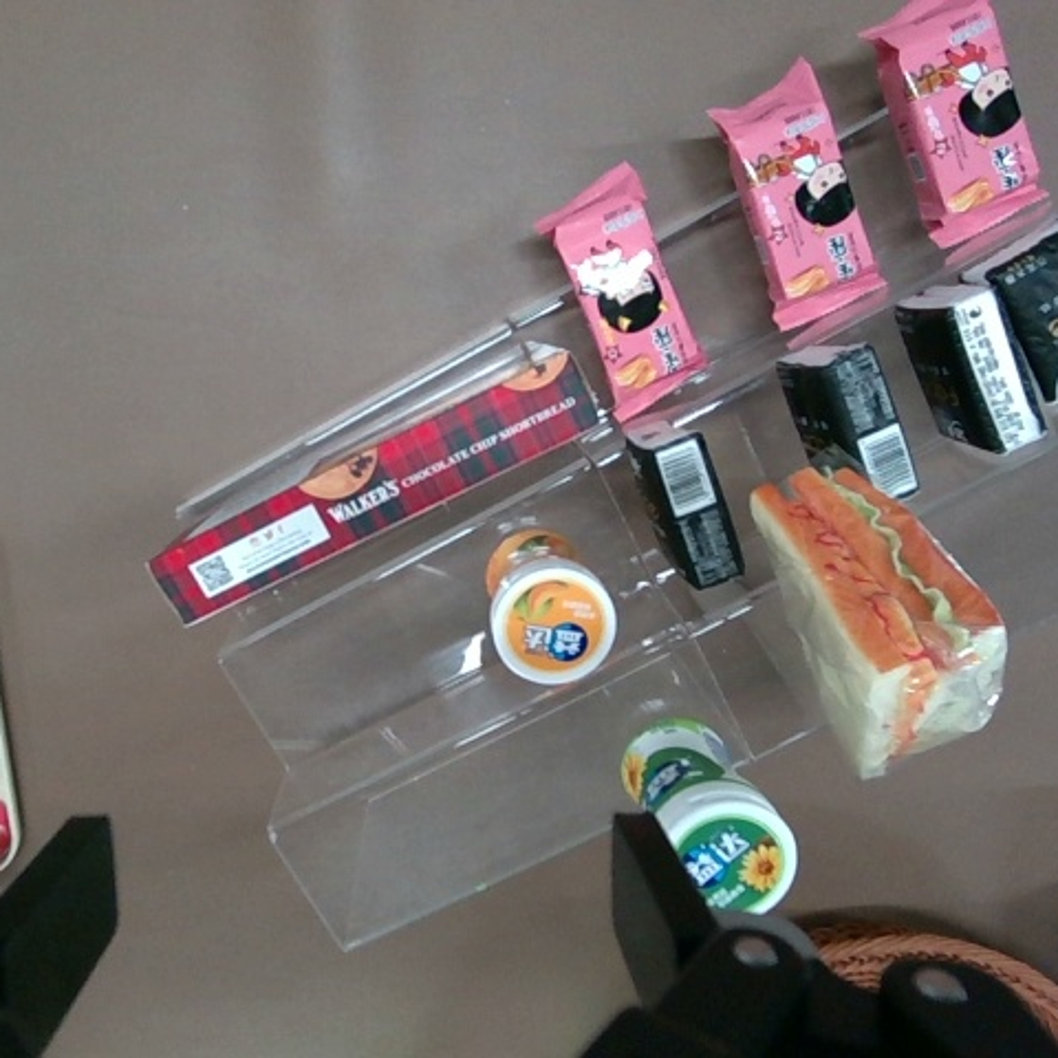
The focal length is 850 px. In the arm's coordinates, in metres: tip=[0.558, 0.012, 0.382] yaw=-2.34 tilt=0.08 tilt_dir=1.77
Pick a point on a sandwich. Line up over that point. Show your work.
Sandwich: pixel (895, 627)
Spot straight below the gripper: (440, 492)
Offset right in the picture ≈ 0.170 m
Offset up in the picture ≈ -0.014 m
Picture right, in the arm's axes = (cos(yaw), sin(yaw)) = (cos(-2.34), sin(-2.34)) = (-0.696, -0.718)
Picture up, in the arm's axes = (-sin(yaw), cos(yaw)) = (0.718, -0.696)
Move = offset right · picture right + offset up · picture up = 0.170 · (-0.696, -0.718) + (-0.014) · (0.718, -0.696) = (-0.128, -0.112) m
New position = tip + move = (0.558, 0.012) + (-0.128, -0.112) = (0.430, -0.100) m
Length of the move = √((-0.128)² + (-0.112)²) = 0.170 m
Lined up to begin with (within 0.02 m)? 0.170 ≥ 0.02, so no
